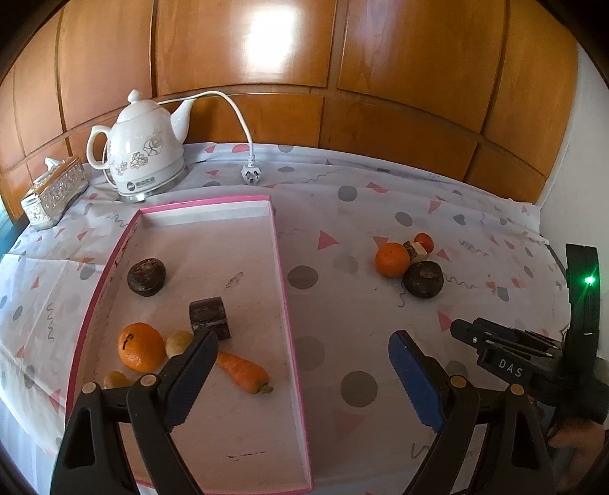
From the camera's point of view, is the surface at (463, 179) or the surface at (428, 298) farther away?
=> The surface at (463, 179) is further.
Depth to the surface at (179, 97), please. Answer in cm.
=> Maybe 35.6 cm.
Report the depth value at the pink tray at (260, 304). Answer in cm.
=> It's roughly 20.8 cm from the lens.
